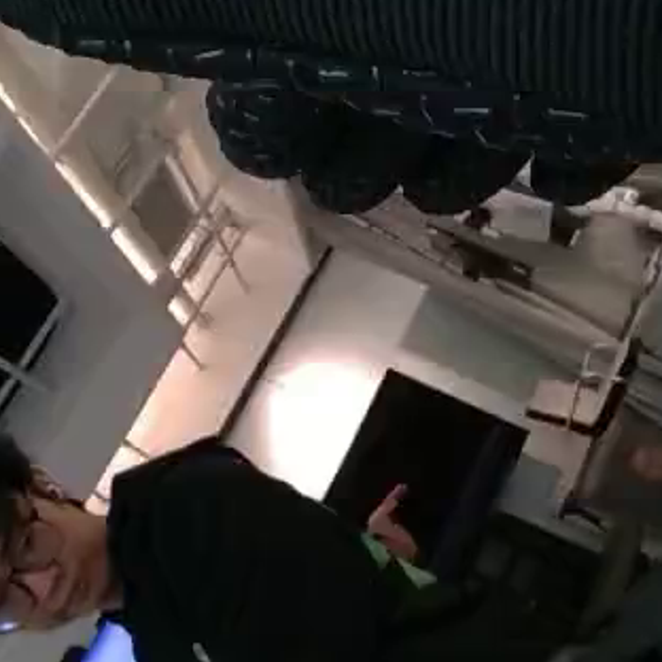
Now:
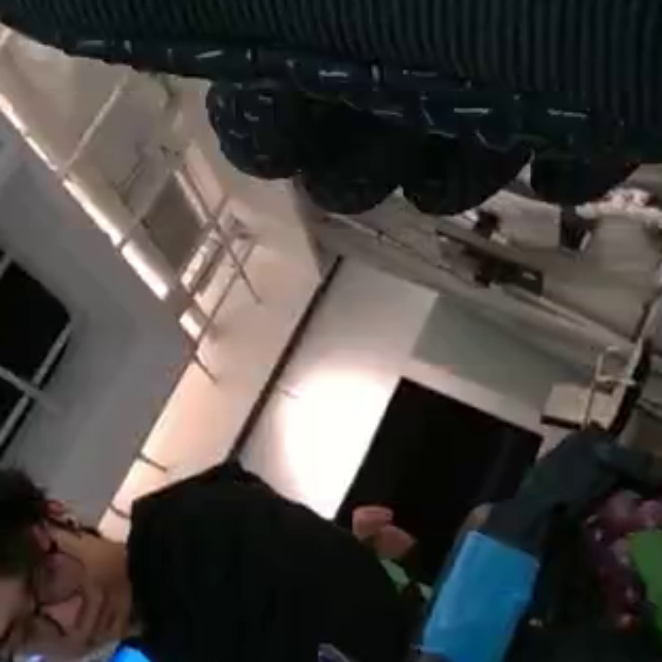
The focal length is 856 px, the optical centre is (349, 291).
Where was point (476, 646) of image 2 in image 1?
moved
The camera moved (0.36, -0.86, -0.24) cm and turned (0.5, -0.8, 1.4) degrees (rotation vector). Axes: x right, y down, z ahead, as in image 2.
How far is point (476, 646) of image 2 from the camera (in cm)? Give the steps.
Same point in image 1: it moved, so can't triangulate
Depth by eye ≈ 29.3 cm
